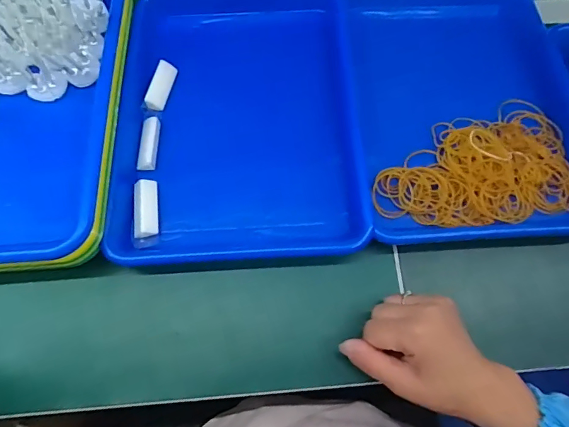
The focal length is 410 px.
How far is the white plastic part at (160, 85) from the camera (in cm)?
45.4
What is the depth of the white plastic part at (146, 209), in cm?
39.1
